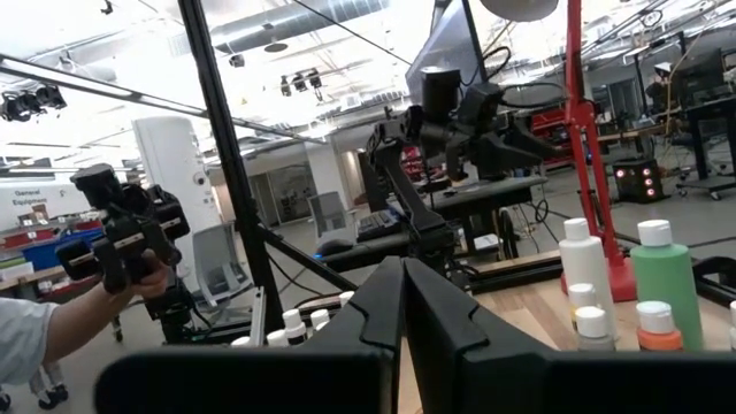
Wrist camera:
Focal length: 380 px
Starting from the middle of the photo, should the arm slide left or right to avoid the green bottle located at (662, 265)?
A: left
B: right
A

If the items were listed from top to bottom as they appear in the image, would the white cap located at (656, 230) come after the orange bottle located at (658, 334)?
A: yes
B: no
B

If I push the white cap located at (656, 230) from its right side, will it move toward the centre or away from the centre of the photo?
A: away from the centre
B: toward the centre
B

